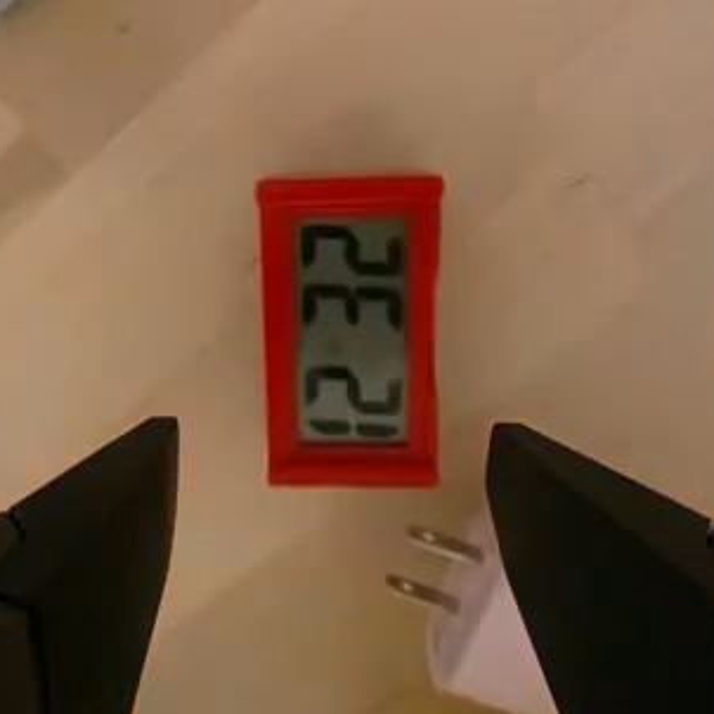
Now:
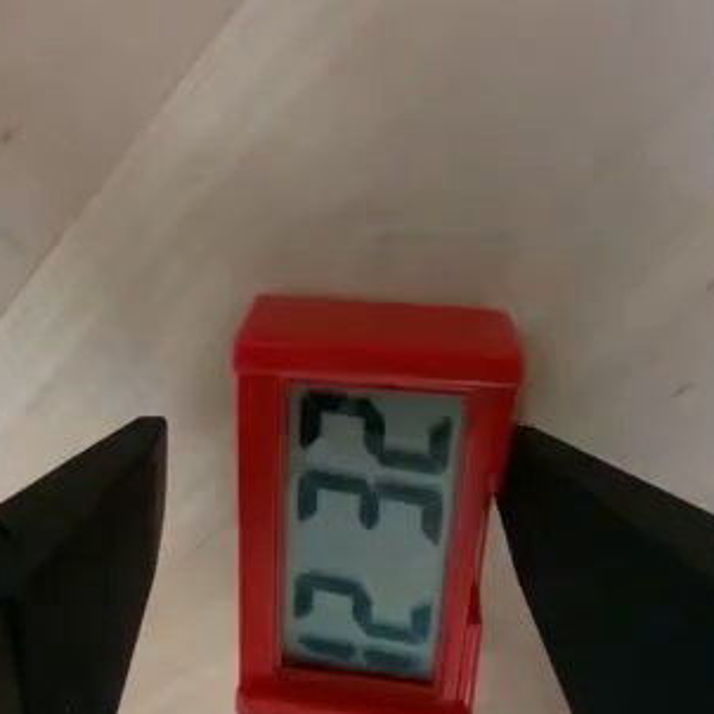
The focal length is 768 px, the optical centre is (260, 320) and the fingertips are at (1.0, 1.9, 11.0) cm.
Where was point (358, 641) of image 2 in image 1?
[352, 419]
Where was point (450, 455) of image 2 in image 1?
[402, 261]
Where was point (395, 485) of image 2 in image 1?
[367, 288]
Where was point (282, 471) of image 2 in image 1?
[292, 286]
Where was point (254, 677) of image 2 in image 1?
[279, 454]
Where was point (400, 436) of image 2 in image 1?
[369, 251]
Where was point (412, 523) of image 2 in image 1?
[382, 317]
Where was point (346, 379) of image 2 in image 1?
[332, 204]
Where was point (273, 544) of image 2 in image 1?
[288, 345]
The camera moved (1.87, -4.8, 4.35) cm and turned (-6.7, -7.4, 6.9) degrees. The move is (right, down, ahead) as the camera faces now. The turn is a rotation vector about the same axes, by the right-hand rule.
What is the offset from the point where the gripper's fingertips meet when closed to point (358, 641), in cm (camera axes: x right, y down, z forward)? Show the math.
Same point in image 1: (352, 419)
Lens distortion: small
Without the rotation = (352, 419) rotated by (6.7, 7.4, -6.9) degrees = (460, 312)
Parallax in y = 312 − 641 = -329 px
Pixels from centre = 312 − 320 = -8 px
Depth = (focal length × move down − pixels from centre × move ahead) / parallax = (768 × (-4.8) − (-8) × 4.35) / (-329) = (-3686.4 − (-34.8)) / (-329) = -3651.6 / (-329) = 11.1 cm
Right of the camera = (x − centre x) × depth / focal length = (358 − 260) × 11.1 / 768 = 1.4 cm
Down from the camera = (y − centre y) × depth / focal length = (641 − 320) × 11.1 / 768 = 4.6 cm
Offset = (right, down, depth) − fingertips = (1.4, 4.6, 11.1) − (1.0, 1.9, 11.0) = (0.4, 2.7, 0.1) cm
Is that point where the fingertips would close? no
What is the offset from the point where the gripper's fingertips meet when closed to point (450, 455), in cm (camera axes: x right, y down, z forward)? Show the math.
Same point in image 1: (402, 261)
Lens distortion: small
Without the rotation = (402, 261) rotated by (6.7, 7.4, -6.9) degrees = (497, 142)
Parallax in y = 142 − 455 = -313 px
Pixels from centre = 142 − 320 = -178 px
Depth = (focal length × move down − pixels from centre × move ahead) / parallax = (768 × (-4.8) − (-178) × 4.35) / (-313) = (-3686.4 − (-774.3)) / (-313) = -2912.1 / (-313) = 9.3 cm
Right of the camera = (x − centre x) × depth / focal length = (450 − 260) × 9.3 / 768 = 2.3 cm
Down from the camera = (y − centre y) × depth / focal length = (455 − 320) × 9.3 / 768 = 1.6 cm
Offset = (right, down, depth) − fingertips = (2.3, 1.6, 9.3) − (1.0, 1.9, 11.0) = (1.3, -0.3, -1.7) cm
Is that point where the fingertips would close? yes
